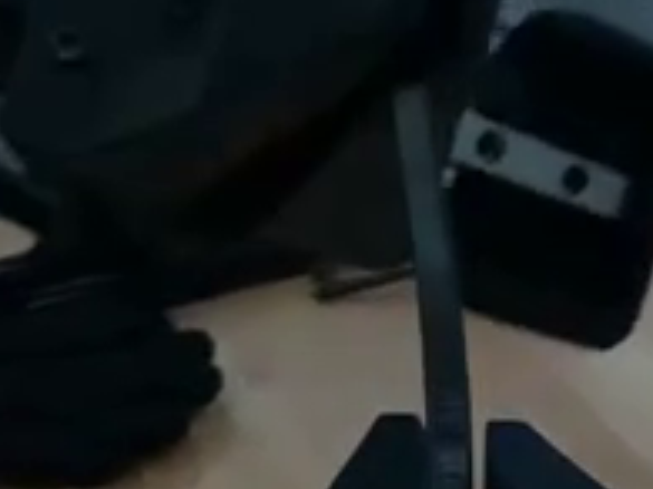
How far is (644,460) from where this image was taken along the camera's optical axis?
41.4cm

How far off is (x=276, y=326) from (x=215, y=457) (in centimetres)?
10.7

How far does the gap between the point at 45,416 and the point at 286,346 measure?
0.413 ft

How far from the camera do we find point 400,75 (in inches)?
5.99

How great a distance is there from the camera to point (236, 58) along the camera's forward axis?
0.167 m

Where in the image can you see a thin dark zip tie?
(440, 346)

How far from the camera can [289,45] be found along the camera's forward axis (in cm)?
15.9

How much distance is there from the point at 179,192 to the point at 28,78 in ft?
0.105

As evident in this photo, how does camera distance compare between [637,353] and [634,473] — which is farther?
[637,353]

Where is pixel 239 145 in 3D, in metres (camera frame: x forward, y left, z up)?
(0.169, 0.013, 0.015)

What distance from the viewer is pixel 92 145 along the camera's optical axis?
0.180 meters

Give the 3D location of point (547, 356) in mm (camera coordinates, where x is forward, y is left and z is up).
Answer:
(489, -100, -51)

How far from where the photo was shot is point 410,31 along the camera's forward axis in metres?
0.149

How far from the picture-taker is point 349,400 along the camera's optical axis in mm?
480

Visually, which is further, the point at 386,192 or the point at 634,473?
the point at 634,473

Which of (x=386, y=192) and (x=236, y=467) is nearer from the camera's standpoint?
(x=386, y=192)

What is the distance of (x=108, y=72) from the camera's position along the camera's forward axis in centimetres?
18.0

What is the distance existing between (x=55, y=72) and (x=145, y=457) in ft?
1.007
